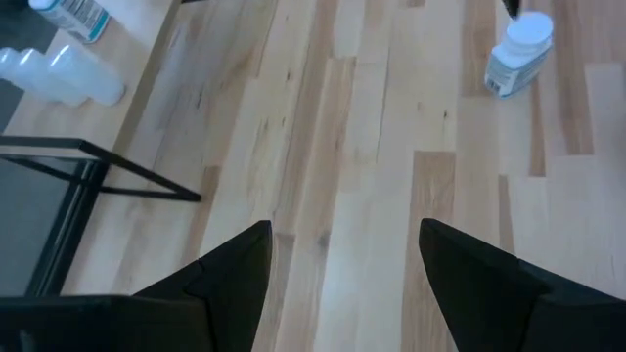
Q1. How far from the tips of my gripper is the smooth white plastic bottle @ (76, 66)? Roughly is fine.
A1. about 333 mm

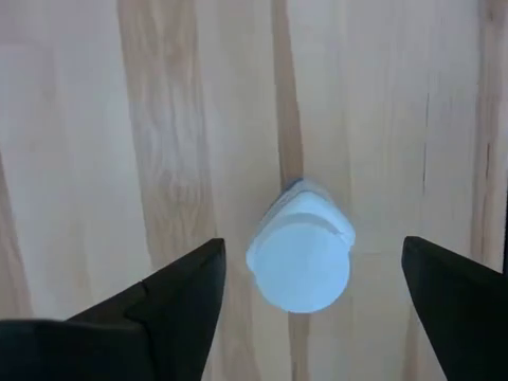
Q2. How far from the tips of my gripper is the white bottle @ (304, 239)? Roughly is fine.
A2. about 25 mm

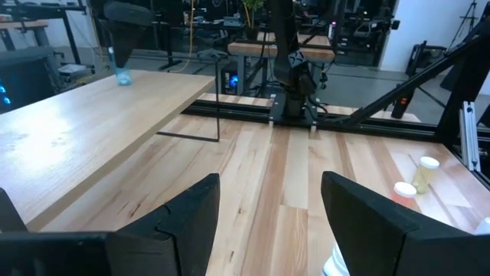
Q3. How far from the tips of my gripper is the small pale-blue-capped bottle @ (123, 73)? Roughly is fine.
A3. about 404 mm

